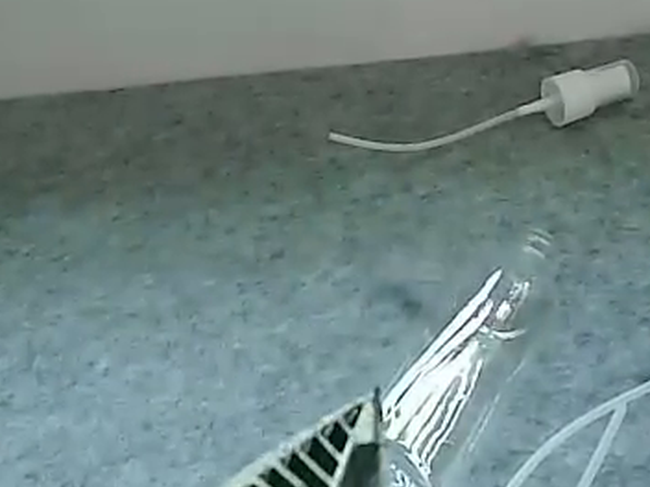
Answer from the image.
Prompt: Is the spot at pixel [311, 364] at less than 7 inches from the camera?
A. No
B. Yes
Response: A

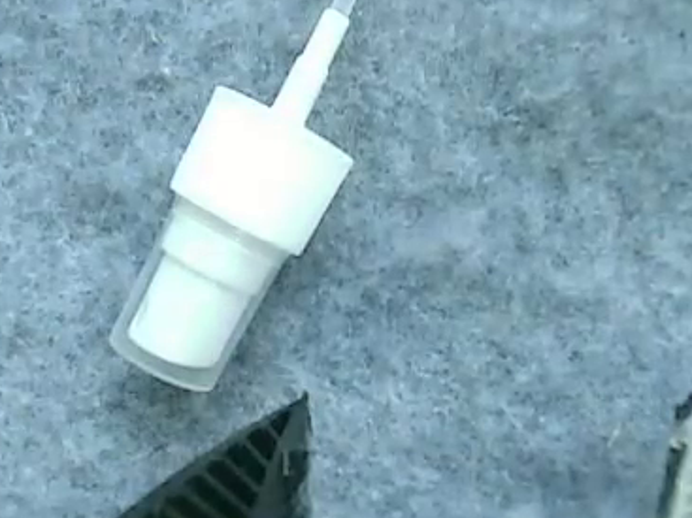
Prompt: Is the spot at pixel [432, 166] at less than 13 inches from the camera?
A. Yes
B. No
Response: A

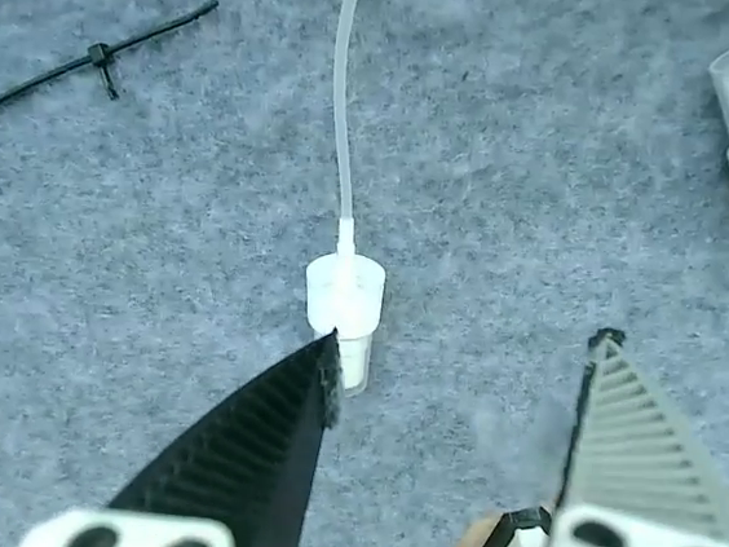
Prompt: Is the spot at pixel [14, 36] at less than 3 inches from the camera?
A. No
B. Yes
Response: A

